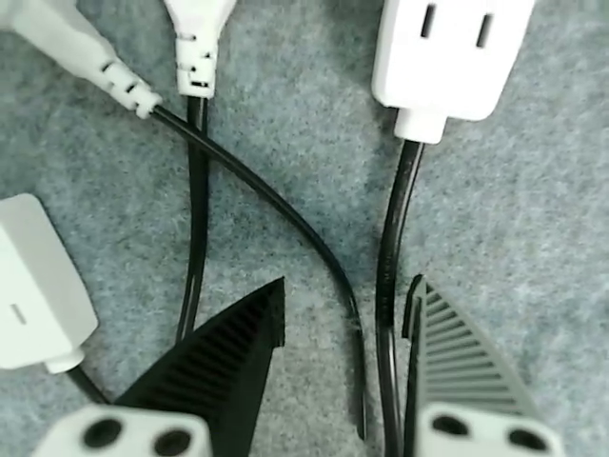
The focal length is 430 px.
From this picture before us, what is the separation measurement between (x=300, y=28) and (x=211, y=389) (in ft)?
0.297

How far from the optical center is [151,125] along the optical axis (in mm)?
126

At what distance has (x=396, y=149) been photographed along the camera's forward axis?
0.395 ft

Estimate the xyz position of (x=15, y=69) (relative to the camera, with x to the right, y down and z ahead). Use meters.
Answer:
(-0.080, -0.044, 0.123)

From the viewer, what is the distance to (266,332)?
0.375ft

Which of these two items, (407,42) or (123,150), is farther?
(123,150)

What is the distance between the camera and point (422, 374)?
87mm

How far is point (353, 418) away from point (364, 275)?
0.053m

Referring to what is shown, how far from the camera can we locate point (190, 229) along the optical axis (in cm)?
13.1

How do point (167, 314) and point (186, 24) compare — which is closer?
point (186, 24)

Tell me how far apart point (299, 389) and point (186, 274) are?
54mm

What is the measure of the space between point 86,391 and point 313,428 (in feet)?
0.256

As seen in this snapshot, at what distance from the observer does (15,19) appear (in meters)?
0.100

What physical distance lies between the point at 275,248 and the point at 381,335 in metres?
0.041

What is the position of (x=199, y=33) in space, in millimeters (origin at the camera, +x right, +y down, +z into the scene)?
(-24, -47, 109)

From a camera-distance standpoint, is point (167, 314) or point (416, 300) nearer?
point (416, 300)

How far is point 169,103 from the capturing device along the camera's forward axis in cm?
12.3

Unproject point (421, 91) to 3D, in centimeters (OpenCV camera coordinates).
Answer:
(2.8, -3.0, 9.9)

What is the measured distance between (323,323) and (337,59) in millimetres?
79

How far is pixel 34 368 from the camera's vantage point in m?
0.153

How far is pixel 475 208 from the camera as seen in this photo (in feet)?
0.402
